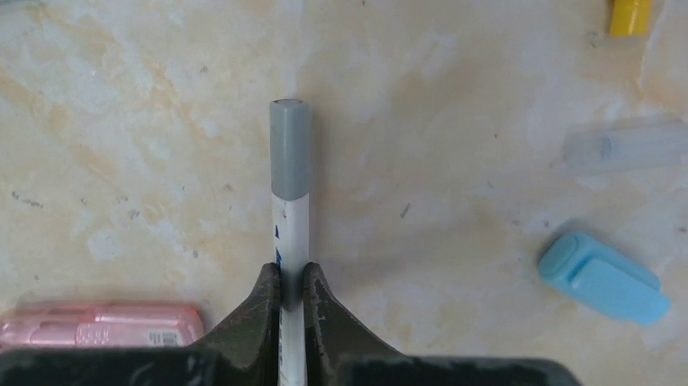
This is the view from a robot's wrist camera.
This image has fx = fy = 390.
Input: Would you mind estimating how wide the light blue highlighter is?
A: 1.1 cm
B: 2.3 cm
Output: B
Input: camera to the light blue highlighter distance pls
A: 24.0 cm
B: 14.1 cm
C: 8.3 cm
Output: B
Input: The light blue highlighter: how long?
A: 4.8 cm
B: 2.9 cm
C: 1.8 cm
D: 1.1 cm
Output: A
